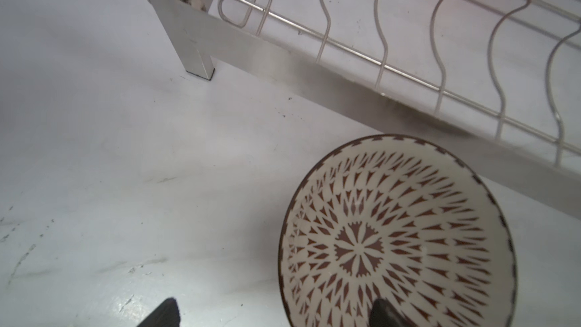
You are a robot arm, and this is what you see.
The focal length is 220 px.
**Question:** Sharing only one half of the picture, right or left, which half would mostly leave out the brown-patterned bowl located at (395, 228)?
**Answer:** Left

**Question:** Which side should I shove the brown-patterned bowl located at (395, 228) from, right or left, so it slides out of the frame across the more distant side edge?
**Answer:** Right

